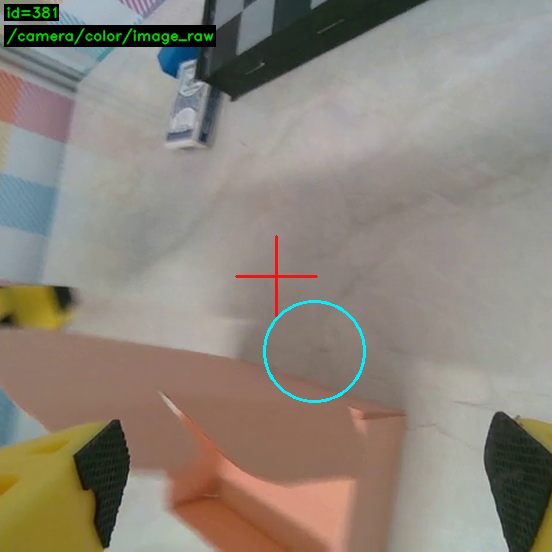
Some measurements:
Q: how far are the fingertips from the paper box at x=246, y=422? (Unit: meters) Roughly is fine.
0.08 m
